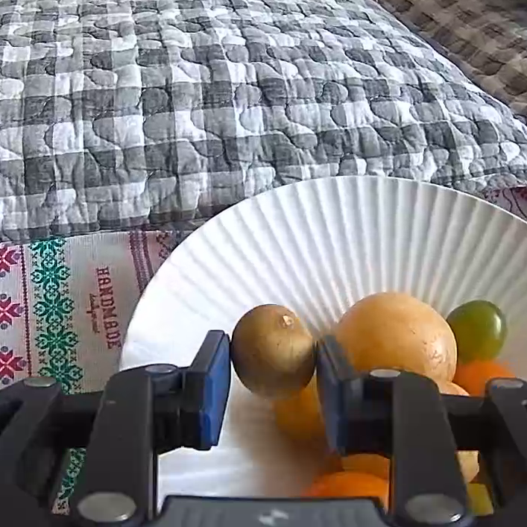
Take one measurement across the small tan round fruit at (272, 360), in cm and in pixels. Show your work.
Actual size ~ 2.6 cm
Edge pixels: (272, 305), (272, 396)
Size in the image = 396 - 305 = 91 px
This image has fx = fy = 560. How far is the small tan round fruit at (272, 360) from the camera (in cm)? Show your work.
Distance from the camera = focal length * actual size / size in the image = 560 * 2.6 / 91 = 16.0 cm
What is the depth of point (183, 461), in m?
0.166
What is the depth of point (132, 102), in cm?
27.1
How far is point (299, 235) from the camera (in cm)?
24.6
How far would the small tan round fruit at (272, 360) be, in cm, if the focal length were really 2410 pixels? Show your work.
Distance from the camera = focal length * actual size / size in the image = 2410 * 2.6 / 91 = 68.9 cm
